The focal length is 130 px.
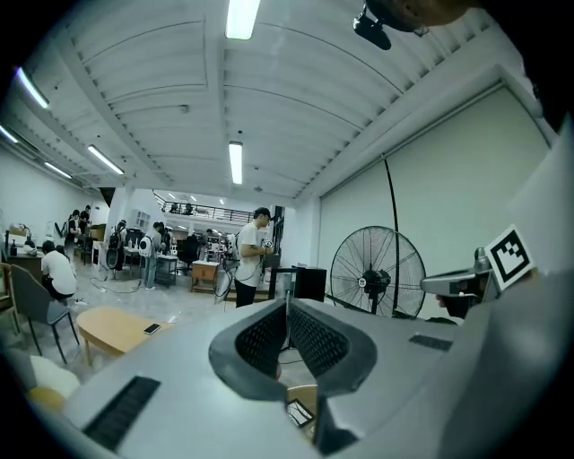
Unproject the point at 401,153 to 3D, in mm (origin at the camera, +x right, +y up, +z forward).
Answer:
(1447, 950, 1253)

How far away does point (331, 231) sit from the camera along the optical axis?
2.671m

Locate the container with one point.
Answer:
(304, 395)

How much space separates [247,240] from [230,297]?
7.618ft

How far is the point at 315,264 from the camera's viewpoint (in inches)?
117.83

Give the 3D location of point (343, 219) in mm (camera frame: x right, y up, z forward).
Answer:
(1045, 186, 2353)

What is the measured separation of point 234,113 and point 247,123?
0.239 metres

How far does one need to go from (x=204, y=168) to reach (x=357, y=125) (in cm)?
313.4

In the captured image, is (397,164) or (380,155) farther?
(380,155)

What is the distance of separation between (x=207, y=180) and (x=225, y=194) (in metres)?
0.643

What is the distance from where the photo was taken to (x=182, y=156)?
86.63 inches

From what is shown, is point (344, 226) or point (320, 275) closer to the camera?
point (320, 275)

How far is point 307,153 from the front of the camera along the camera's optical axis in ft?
7.215

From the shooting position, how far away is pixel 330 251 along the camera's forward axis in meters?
2.616

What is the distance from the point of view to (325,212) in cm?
297.5

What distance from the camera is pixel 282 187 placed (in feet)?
11.719

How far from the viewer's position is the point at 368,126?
1.407 meters

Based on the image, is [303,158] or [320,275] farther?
[303,158]
